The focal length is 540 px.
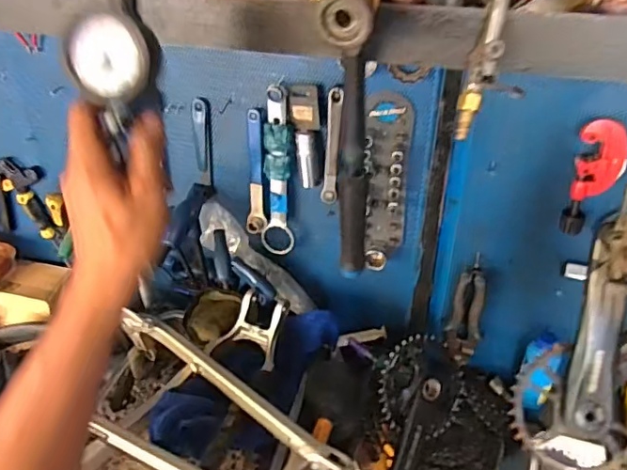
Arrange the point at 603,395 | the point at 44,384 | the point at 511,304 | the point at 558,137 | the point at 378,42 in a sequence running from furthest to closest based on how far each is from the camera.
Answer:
the point at 511,304 → the point at 558,137 → the point at 603,395 → the point at 378,42 → the point at 44,384

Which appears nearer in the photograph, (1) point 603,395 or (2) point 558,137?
(1) point 603,395

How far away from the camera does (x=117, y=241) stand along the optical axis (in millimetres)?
380

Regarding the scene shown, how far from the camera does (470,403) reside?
80.2 cm

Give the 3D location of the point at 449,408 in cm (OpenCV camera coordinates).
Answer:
(19.2, 24.4, 77.1)

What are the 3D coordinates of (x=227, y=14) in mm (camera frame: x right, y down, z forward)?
(-79, -203, 497)

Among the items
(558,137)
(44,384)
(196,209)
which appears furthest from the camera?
(196,209)

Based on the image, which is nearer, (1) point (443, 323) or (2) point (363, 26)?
(2) point (363, 26)

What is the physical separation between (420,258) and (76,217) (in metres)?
0.532

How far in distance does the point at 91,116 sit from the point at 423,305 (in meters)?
0.594

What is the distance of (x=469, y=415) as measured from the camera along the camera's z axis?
2.582 feet

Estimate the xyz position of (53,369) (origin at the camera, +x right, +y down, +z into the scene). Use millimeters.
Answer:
(-172, 89, 363)

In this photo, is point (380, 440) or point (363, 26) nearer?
point (363, 26)

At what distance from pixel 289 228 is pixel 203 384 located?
0.265 metres

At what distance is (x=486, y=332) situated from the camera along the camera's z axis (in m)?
0.848

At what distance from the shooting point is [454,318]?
0.848 meters

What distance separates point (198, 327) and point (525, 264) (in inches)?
19.54

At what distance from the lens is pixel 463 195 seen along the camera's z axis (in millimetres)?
750

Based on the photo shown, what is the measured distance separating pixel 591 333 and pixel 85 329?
0.455 meters

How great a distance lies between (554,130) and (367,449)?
0.490 m

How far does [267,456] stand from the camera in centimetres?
71.4

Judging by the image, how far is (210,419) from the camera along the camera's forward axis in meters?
0.668

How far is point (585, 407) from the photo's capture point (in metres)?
0.536
